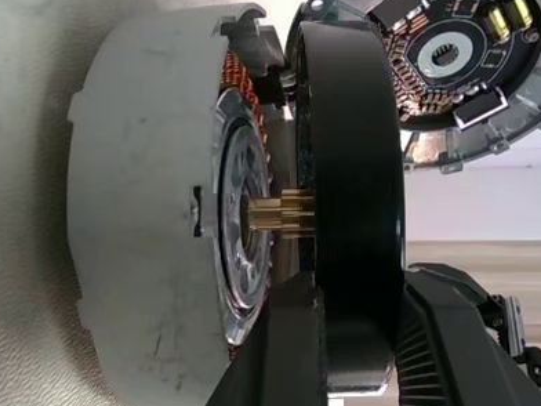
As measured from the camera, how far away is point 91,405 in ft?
0.359

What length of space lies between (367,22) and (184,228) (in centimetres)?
7.6

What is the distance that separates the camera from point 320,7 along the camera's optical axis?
130 millimetres

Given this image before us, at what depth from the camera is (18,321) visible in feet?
0.290

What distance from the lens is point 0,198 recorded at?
84mm

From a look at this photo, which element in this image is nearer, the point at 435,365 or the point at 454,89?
the point at 435,365

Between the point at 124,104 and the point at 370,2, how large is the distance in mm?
70

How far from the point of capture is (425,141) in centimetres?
16.8

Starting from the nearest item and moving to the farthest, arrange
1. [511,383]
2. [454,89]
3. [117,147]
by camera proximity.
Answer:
[511,383] → [117,147] → [454,89]

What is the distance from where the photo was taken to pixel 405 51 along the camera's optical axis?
0.145m

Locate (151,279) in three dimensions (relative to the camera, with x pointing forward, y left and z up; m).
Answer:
(0.087, 0.019, -0.012)

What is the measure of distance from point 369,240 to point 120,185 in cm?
4.1

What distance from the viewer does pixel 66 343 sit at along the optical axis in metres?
0.101

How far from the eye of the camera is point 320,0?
128 millimetres

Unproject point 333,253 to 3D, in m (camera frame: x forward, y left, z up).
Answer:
(0.090, -0.011, -0.009)

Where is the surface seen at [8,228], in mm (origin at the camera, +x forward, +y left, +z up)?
(86, 41, -4)

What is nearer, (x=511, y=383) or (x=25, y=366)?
(x=511, y=383)

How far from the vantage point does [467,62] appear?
0.484ft

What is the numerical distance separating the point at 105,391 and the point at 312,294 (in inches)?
2.23

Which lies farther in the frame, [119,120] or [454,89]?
[454,89]

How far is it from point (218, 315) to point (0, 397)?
0.036 meters

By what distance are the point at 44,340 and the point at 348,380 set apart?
55mm

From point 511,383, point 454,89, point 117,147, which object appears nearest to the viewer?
point 511,383
